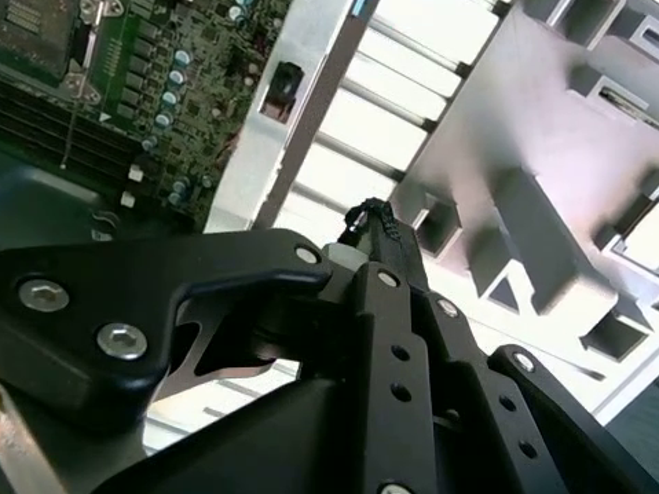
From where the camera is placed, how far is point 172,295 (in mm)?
88

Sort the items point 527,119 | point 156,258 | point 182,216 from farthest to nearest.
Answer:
point 182,216 > point 527,119 > point 156,258

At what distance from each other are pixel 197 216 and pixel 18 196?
0.357 feet

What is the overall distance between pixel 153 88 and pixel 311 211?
0.13 meters

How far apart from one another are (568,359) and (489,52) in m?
0.26

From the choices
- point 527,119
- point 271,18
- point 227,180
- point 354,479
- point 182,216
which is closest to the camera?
point 354,479

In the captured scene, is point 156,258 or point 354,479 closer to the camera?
point 354,479

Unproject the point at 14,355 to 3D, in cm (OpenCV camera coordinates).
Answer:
(-4.2, 1.4, 7.2)

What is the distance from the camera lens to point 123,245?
0.09 meters

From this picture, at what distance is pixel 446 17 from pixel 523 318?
23.5 cm

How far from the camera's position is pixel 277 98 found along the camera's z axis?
0.19 metres

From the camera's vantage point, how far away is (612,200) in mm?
370

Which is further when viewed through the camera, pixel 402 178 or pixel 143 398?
pixel 402 178

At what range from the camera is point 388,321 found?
10.5cm

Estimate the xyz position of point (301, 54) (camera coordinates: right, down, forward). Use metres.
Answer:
(-0.009, -0.062, 0.180)

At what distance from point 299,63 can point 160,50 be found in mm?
180

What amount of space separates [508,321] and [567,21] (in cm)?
22.3

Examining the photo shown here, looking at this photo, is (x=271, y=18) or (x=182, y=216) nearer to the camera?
(x=271, y=18)

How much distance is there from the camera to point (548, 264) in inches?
10.74

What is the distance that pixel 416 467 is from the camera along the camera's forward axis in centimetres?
7.1

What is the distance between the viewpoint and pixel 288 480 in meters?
0.07

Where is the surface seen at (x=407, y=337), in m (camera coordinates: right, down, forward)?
(0.015, 0.017, 0.102)

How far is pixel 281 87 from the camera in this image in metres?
0.19
